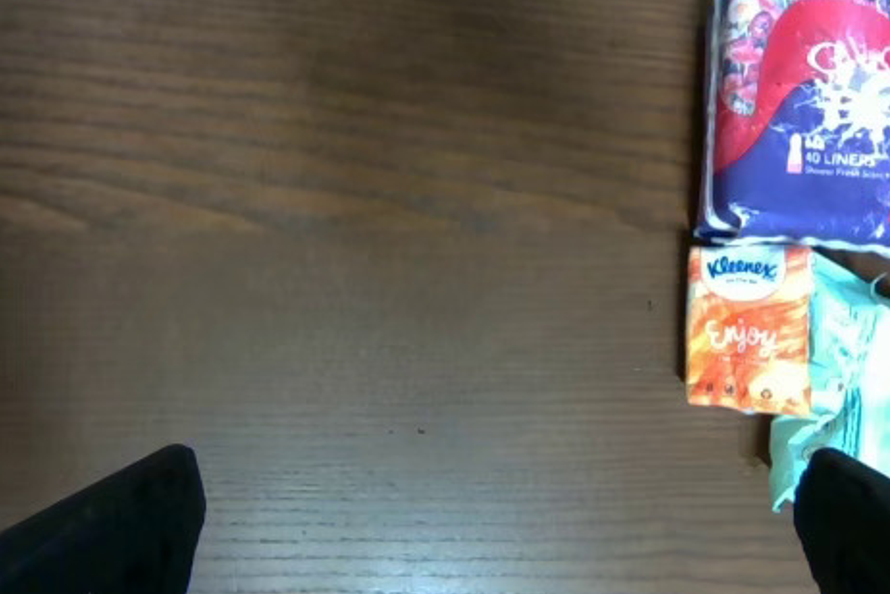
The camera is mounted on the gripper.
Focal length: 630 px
How far do I shift left or right to line up with the teal packet (inches)?
=> 6.8 in to the right
If you want to line up with the purple liner pack, is it a left or a right move?
=> right
What's the z-distance of the purple liner pack from the camera (inches)?
=> 10.4 in
Depth estimate for the teal packet, please. Measure in inches.
=> 11.2 in
